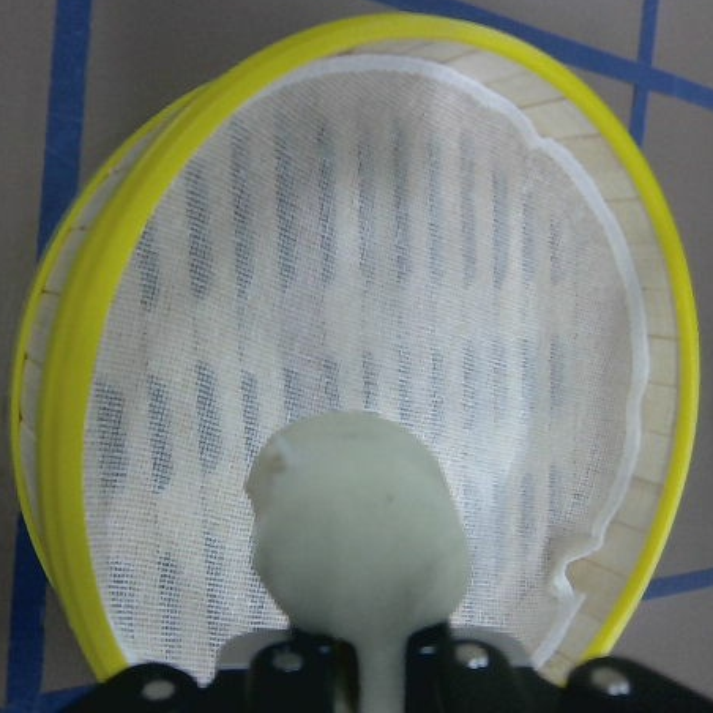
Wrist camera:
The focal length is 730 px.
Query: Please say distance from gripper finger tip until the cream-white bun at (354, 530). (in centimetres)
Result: The cream-white bun at (354, 530) is 3.3 cm away.
